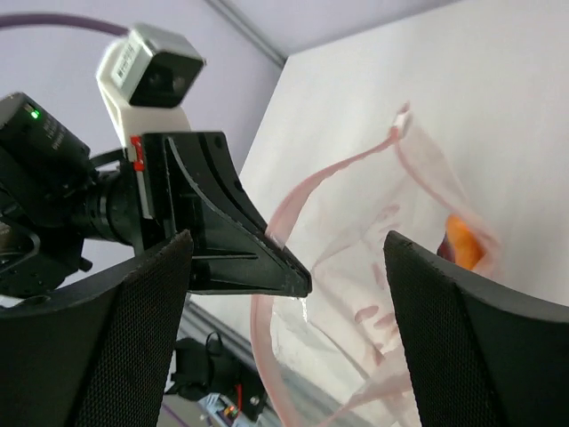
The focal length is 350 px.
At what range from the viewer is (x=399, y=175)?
574mm

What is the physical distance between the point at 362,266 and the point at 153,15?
72.3 centimetres

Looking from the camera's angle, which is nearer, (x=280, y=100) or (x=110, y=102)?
(x=110, y=102)

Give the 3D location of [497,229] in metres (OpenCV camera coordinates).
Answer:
(0.275, 0.034, 0.441)

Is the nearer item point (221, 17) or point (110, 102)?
point (110, 102)

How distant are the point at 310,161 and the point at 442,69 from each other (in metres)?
0.305

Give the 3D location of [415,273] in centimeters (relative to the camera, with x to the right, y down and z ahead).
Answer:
(4.3, 2.3, 11.3)

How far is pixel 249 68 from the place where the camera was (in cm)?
98.3

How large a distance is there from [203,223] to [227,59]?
0.824 m

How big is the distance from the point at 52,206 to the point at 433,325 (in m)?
0.246

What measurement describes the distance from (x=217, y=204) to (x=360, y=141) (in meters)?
0.525

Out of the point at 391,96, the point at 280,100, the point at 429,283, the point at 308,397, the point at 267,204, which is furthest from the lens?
the point at 280,100

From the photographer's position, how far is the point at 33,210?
0.759 ft

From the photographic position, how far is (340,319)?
0.531 meters

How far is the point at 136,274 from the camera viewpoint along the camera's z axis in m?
0.096

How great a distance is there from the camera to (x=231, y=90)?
0.951 metres

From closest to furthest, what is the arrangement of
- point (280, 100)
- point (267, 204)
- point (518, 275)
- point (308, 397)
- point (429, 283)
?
point (429, 283) → point (518, 275) → point (308, 397) → point (267, 204) → point (280, 100)

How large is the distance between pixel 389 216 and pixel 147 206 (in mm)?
432

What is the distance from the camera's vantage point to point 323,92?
840mm

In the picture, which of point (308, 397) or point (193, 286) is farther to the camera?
point (308, 397)

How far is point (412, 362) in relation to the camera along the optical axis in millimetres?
114

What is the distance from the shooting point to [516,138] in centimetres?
47.6

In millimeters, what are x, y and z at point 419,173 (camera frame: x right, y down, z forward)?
(211, -46, 543)
